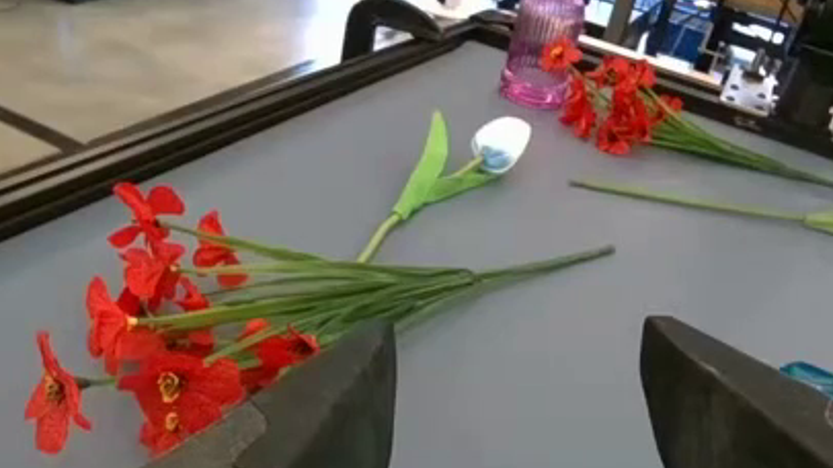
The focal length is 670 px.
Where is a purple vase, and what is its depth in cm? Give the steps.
Location: (548, 21)
Edges: (516, 24), (576, 39)
Apparent size = √((576 - 516)² + (39 - 24)²) = 62 px
True size ≈ 5.6 cm
Distance = focal length × true size / apparent size = 670 × 5.6 / 62 = 60.5 cm
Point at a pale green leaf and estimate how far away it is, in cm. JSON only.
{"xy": [431, 165], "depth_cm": 43.5}
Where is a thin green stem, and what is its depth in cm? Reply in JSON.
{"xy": [637, 193], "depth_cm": 49.6}
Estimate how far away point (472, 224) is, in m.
0.414
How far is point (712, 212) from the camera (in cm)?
50.1
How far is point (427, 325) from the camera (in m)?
0.324
